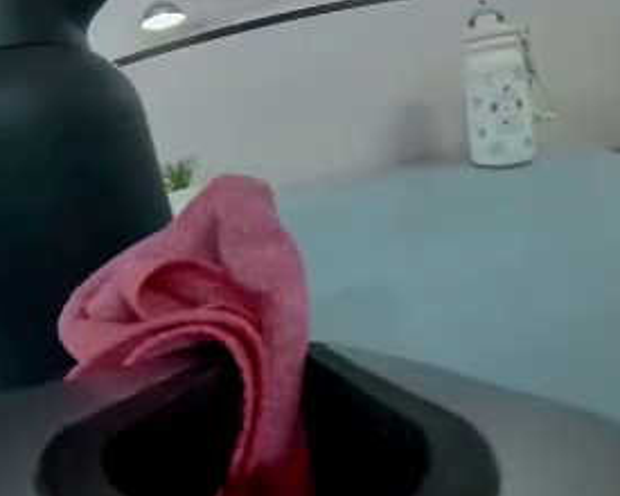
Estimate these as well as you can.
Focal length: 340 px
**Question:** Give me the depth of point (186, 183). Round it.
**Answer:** The camera sees point (186, 183) at a depth of 43 cm.

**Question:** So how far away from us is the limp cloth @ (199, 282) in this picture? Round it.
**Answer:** The limp cloth @ (199, 282) has a depth from the camera of 10 cm.

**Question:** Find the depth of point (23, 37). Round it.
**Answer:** In camera coordinates, point (23, 37) has a depth of 8 cm.

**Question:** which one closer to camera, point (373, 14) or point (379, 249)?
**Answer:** Of point (379, 249) and point (373, 14), the one nearer the lens is point (379, 249).

